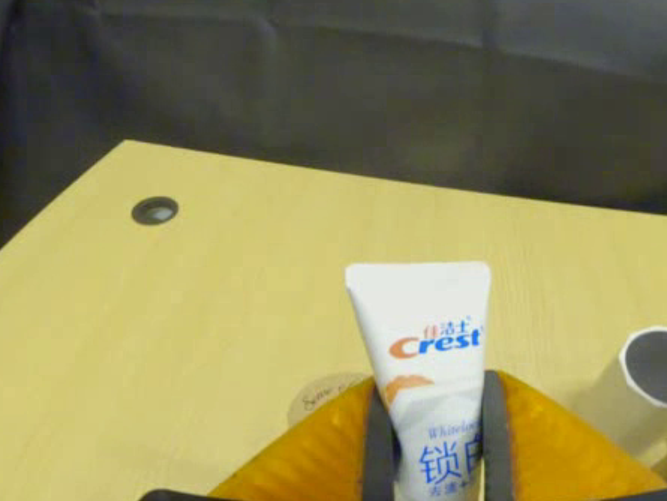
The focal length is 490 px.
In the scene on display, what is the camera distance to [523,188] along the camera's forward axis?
0.73 metres

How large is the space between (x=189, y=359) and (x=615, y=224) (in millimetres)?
570

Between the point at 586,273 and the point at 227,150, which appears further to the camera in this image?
the point at 227,150

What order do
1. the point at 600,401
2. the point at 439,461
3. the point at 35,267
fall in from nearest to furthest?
the point at 439,461 → the point at 600,401 → the point at 35,267

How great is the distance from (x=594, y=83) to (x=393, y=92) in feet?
1.02

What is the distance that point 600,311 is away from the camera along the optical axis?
444 millimetres

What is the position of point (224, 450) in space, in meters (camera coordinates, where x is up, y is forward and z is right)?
(-0.178, 0.334, -0.091)

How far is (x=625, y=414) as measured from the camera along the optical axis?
0.25m

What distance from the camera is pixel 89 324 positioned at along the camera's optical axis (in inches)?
16.59

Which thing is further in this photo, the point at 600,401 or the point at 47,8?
the point at 47,8

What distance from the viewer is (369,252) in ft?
1.76

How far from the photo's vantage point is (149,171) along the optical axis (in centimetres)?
65.8

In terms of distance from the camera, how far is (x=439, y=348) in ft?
0.38

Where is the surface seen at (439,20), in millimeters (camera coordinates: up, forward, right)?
(375, 597, 144)

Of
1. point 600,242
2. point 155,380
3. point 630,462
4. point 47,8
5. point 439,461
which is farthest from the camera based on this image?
point 47,8

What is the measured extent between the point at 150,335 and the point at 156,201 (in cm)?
24.4

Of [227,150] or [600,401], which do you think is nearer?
[600,401]

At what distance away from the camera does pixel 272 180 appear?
65.7 centimetres

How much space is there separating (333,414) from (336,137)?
2.234ft

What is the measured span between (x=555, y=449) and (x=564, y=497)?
0.79 inches

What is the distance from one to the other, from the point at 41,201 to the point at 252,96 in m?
0.70

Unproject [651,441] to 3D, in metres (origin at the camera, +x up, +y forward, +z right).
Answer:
(-0.165, 0.251, 0.203)

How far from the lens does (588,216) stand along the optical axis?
0.60m
